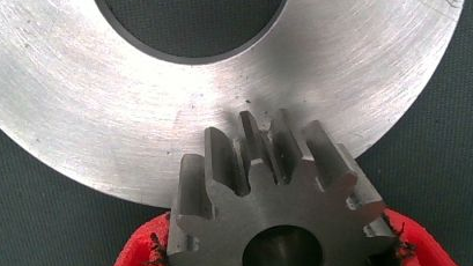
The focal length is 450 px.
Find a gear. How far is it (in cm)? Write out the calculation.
Pixel: (259, 192)
Edges: (172, 218), (394, 238)
Size in the image = √((394 - 172)² + (238 - 218)²) = 223 px
Physical size ≈ 4.0 cm
Distance = focal length · physical size / size in the image = 450 · 4.0 / 223 = 8.1 cm
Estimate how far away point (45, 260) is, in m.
0.143
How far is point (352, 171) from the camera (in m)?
0.077
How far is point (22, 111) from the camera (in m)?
0.118
